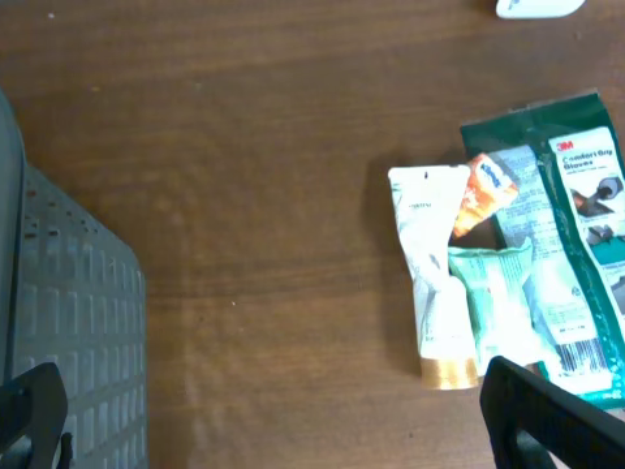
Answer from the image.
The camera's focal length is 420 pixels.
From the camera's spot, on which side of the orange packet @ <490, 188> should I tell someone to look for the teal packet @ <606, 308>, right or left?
right

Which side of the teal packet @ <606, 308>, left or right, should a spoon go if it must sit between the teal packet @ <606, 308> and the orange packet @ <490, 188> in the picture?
left

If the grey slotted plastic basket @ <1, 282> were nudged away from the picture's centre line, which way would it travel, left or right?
left

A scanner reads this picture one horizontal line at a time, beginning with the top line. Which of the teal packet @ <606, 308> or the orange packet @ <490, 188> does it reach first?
the orange packet

